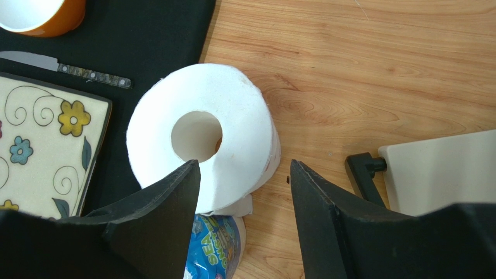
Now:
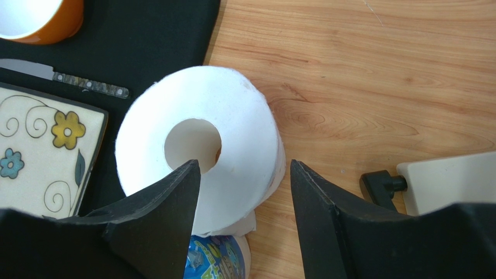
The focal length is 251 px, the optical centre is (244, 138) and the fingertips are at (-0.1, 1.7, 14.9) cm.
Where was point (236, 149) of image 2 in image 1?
[235, 138]
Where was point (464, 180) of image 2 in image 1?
[436, 160]
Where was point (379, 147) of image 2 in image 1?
[363, 132]
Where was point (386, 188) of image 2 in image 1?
[368, 168]
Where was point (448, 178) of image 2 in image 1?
[423, 158]
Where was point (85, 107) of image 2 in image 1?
[90, 96]
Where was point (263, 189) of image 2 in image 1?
[259, 173]
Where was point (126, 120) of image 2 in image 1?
[135, 113]
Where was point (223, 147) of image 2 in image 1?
[224, 137]
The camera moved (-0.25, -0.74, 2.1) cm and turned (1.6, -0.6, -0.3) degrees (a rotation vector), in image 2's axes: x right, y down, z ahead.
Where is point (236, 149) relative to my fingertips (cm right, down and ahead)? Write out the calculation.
Match in image 1: (235, 138)
Lens distortion: small
Without the rotation = (235, 138) rotated by (-1.6, 0.6, 0.3) degrees = (238, 145)
Disparity in y = 145 - 149 = -4 px, too small to triangulate
Depth ≈ 15.3 cm
Right of the camera = (x - centre x) * depth / focal length = (236 - 244) * 15.3 / 251 = -0.5 cm
Down from the camera = (y - centre y) * depth / focal length = (149 - 138) * 15.3 / 251 = 0.7 cm
Offset = (right, down, depth) - fingertips = (-0.5, 0.7, 15.3) - (-0.1, 1.7, 14.9) = (-0.4, -1.0, 0.4) cm
Would closing now pinch that exact spot? maybe
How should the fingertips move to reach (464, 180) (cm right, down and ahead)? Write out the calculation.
Match in image 1: (436, 160)
Lens distortion: small
Without the rotation = (436, 160) rotated by (-1.6, 0.6, 0.3) degrees = (441, 168)
Disparity in x = 441 - 464 = -23 px
Pixels from centre = 441 - 244 = 197 px
Depth = (focal length * move right - pixels from centre * move ahead) / disparity = (251 * (-0.25) - 197 * 2.1) / (-23) = (-62.75 - 413.7) / (-23) = -476.45 / (-23) = 20.7 cm
Right of the camera ≈ 18.4 cm
Down from the camera ≈ 3.5 cm
Offset = (right, down, depth) - fingertips = (18.4, 3.5, 20.7) - (-0.1, 1.7, 14.9) = (18.5, 1.8, 5.8) cm
Would closing now pinch that exact spot? no
